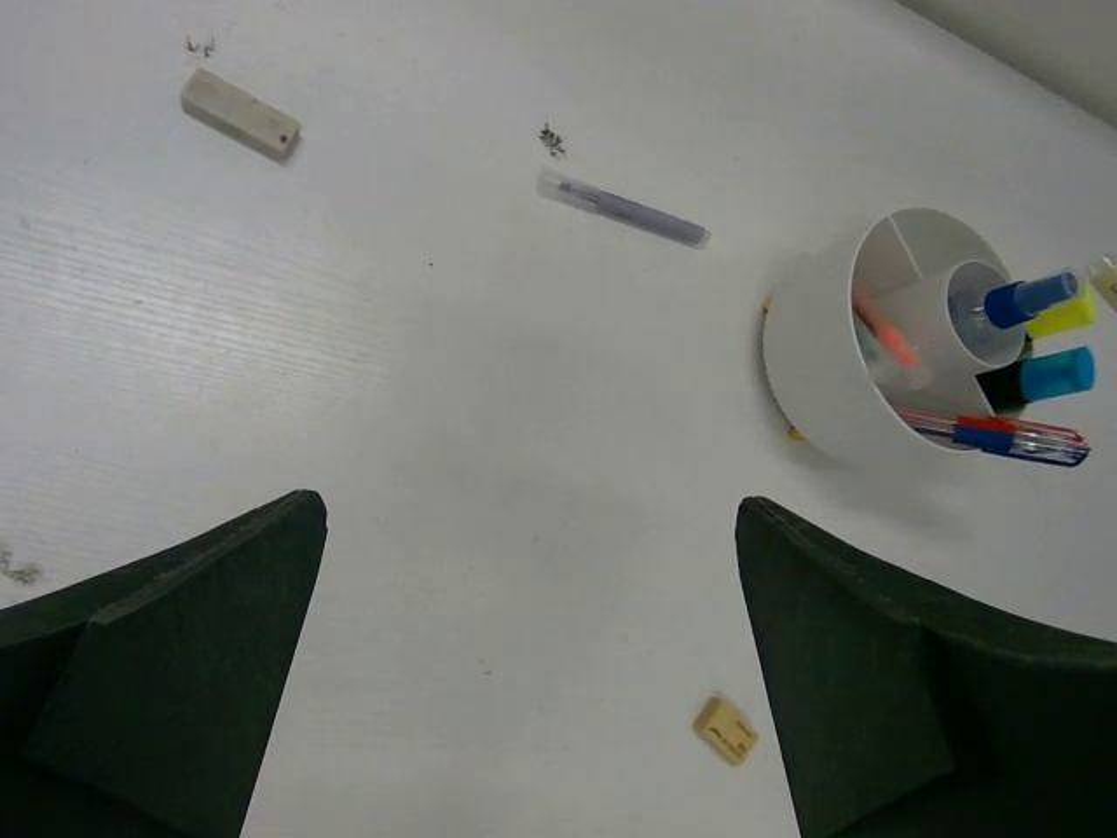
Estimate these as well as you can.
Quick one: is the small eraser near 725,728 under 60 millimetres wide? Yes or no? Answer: Yes
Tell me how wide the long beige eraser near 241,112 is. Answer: 1.0 inches
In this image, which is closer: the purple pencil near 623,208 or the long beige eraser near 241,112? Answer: The long beige eraser
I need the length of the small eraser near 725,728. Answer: 1.5 inches
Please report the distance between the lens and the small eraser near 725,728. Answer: 15.2 inches
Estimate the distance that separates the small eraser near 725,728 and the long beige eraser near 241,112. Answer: 16.6 inches
